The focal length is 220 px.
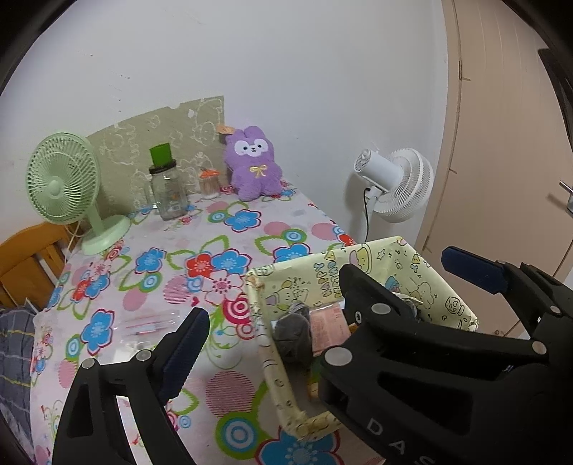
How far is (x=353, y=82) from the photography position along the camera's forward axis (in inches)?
22.82

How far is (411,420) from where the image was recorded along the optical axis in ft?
0.114

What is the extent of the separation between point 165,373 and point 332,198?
0.846 m

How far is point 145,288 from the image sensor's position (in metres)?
0.317

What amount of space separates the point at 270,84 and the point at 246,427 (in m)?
0.748

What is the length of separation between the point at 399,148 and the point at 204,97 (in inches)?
31.92

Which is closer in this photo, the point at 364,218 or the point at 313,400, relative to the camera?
the point at 313,400

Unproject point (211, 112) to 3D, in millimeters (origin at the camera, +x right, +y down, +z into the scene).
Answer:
(-214, -385, 499)

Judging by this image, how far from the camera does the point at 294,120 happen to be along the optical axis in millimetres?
607

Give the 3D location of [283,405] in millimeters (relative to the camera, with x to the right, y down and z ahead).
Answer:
(-3, 98, 115)

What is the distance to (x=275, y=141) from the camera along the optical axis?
2.057ft

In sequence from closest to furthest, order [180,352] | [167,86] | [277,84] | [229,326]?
1. [180,352]
2. [229,326]
3. [167,86]
4. [277,84]

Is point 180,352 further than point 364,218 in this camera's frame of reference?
No

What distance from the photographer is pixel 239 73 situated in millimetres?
455

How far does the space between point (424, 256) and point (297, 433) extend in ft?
4.546

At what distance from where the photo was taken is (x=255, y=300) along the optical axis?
183 millimetres

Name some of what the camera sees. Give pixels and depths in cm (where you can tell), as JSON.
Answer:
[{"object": "white floor fan", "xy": [398, 184], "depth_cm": 65.3}, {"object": "small orange-topped jar", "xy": [210, 183], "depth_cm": 54.5}, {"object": "purple plush bunny", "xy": [253, 165], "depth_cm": 52.0}, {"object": "green desk fan", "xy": [68, 186]}, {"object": "wooden chair", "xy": [25, 258]}, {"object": "green lid", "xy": [160, 155], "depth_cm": 40.8}]

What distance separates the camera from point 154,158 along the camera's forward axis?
0.405m
